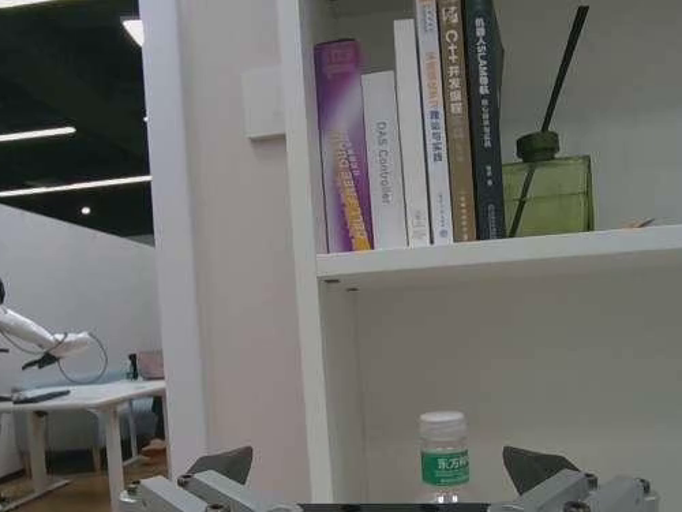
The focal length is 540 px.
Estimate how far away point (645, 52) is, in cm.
62.2
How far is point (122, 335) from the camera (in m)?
5.092
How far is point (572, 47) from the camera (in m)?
0.538
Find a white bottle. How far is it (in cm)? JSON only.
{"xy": [445, 428], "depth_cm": 45.0}
